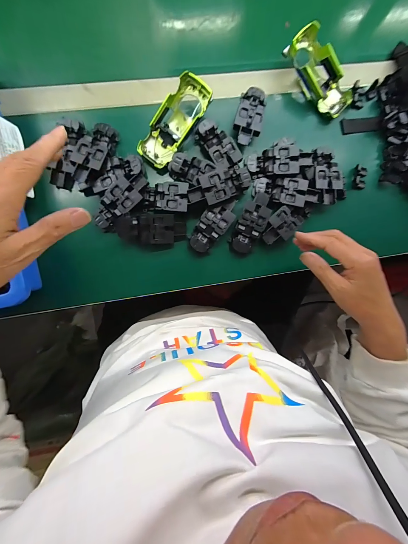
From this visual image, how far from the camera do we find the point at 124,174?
361 mm

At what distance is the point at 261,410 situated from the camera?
0.667 feet

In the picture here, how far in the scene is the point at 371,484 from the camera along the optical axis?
16.7 centimetres

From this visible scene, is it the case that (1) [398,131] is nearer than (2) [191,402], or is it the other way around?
(2) [191,402]

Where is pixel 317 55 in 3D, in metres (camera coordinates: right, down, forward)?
(0.184, -0.351, 0.394)

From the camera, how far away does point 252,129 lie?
0.375m

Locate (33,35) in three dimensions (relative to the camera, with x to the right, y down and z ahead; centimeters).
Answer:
(-29.4, -40.9, 42.0)

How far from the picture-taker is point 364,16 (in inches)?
26.47

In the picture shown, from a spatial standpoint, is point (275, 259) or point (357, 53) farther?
point (357, 53)

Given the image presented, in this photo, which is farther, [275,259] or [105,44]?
[105,44]

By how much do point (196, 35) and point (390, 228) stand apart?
0.491 metres

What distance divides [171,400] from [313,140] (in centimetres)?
47.4

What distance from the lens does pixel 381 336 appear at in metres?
0.282

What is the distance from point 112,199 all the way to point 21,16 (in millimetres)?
363

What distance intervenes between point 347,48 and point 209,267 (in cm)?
83.5

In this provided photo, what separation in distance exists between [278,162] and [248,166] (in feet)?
0.150

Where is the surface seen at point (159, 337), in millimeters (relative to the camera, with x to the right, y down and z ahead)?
(-63, 92, 344)

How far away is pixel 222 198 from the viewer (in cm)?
36.1

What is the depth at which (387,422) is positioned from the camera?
0.304m

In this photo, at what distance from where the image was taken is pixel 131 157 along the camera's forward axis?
1.199ft

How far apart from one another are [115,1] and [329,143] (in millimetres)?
459

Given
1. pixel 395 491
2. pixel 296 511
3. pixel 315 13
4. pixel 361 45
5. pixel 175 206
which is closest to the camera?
pixel 296 511

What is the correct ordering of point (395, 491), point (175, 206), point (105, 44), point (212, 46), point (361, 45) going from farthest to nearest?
point (361, 45)
point (105, 44)
point (212, 46)
point (175, 206)
point (395, 491)
